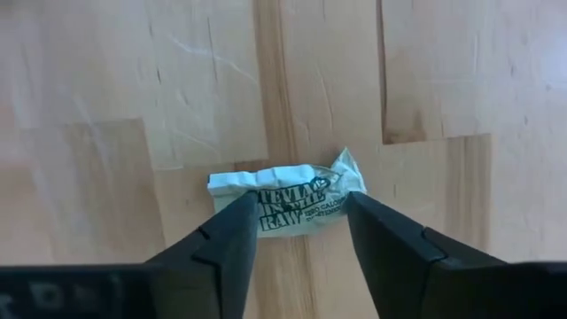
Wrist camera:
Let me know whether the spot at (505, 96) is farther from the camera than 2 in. Yes.
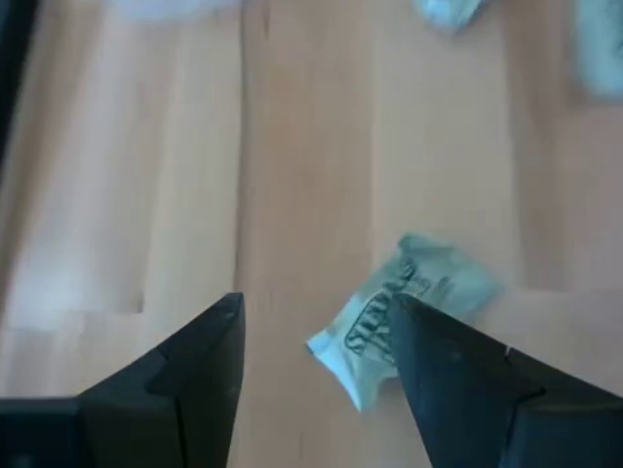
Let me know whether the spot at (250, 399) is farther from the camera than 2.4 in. Yes.
